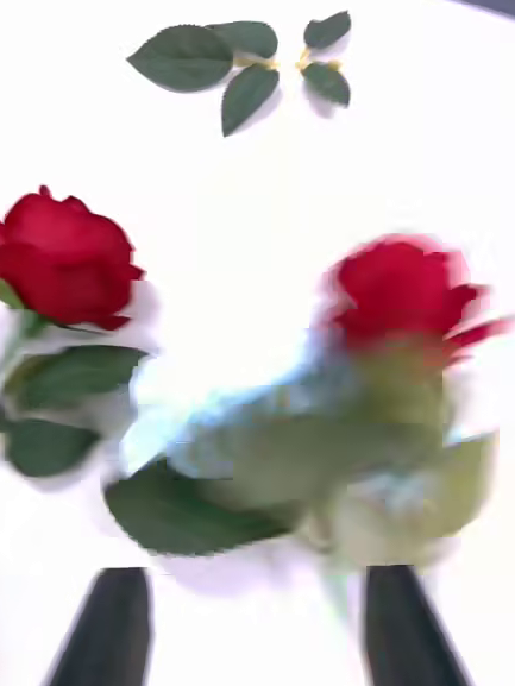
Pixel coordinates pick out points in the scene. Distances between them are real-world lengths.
dist the spot at 167,621 to the spot at 54,452: 107 mm.
the spot at 114,151 depth estimate: 314 mm.
the spot at 227,151 depth (from camera): 311 mm.
distant one of the spot at 346,29, the spot at 54,452: The spot at 346,29.
